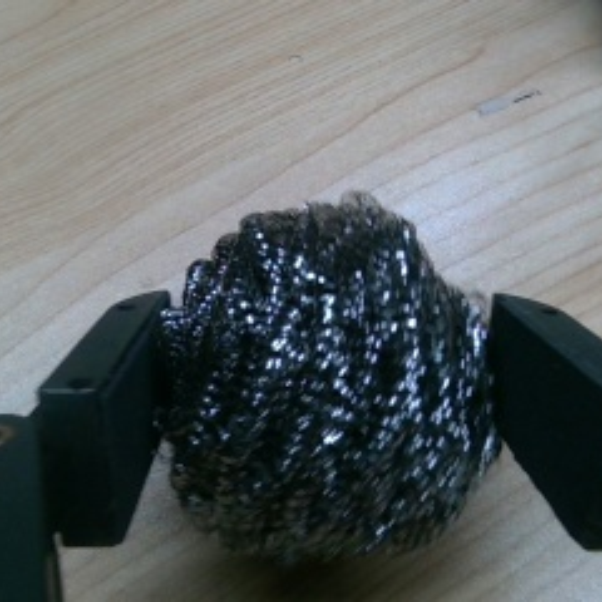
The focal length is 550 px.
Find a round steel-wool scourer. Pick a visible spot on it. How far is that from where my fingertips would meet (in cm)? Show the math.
Where the fingertips would meet: at (325, 337), depth ≈ 11.4 cm
Round steel-wool scourer: at (327, 430), depth ≈ 7.2 cm
Ahead = object depth − fingertip depth = 7.2 − 11.4 = -4.2 cm
Right of the fingertips ≈ -0.3 cm
Down from the fingertips ≈ 1.0 cm
Distance = √(ahead² + right² + down²) = √((-4.2)² + (-0.3)² + 1.0²) = 4.3 cm
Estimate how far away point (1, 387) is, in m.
0.125
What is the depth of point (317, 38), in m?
0.169
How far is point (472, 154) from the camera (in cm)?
14.9
